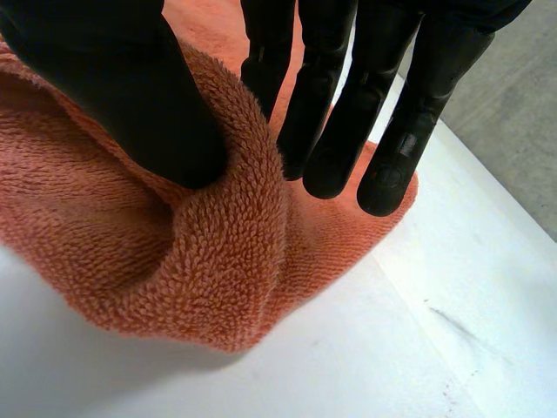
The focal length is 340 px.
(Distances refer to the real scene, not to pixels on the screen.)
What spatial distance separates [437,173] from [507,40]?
384 mm

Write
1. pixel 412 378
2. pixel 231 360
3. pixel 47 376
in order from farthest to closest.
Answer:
pixel 412 378 > pixel 231 360 > pixel 47 376

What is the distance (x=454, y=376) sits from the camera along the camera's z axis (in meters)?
0.20

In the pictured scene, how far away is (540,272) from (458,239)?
17.9cm

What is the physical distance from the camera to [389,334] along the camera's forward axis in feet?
0.62

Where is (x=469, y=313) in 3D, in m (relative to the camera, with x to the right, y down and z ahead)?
(0.145, 0.080, 0.255)

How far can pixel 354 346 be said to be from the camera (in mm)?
171

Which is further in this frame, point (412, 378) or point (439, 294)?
point (439, 294)

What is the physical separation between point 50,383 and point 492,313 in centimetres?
30.1

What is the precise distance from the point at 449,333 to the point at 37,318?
228 mm

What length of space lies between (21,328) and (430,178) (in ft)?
1.30

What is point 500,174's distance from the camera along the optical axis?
638mm

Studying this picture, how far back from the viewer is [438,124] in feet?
2.12

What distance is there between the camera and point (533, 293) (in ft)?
1.16

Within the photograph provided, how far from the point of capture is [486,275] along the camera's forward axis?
315 mm

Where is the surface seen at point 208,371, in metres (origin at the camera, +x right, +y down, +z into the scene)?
(-0.024, 0.060, 0.124)

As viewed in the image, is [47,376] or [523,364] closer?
[47,376]

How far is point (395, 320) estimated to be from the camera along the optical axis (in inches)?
7.94

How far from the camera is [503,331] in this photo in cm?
26.8

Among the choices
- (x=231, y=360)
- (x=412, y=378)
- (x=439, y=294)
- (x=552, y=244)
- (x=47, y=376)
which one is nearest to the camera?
(x=47, y=376)

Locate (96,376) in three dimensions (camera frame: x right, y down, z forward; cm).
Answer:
(-5.6, 5.3, 10.6)

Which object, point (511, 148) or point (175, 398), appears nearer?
point (175, 398)

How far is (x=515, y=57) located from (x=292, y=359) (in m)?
0.70
